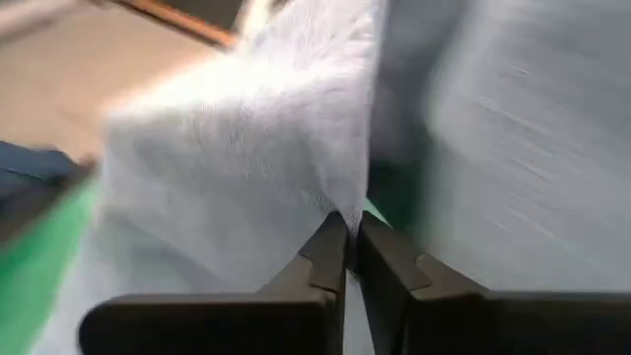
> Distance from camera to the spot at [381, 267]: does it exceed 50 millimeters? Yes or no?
Yes
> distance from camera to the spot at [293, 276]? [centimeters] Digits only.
6.4
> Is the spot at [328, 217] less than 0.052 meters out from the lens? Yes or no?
No
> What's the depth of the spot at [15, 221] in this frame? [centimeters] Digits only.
20.6
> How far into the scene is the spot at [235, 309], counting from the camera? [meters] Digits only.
0.034
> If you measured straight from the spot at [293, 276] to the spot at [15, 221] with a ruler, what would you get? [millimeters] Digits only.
238
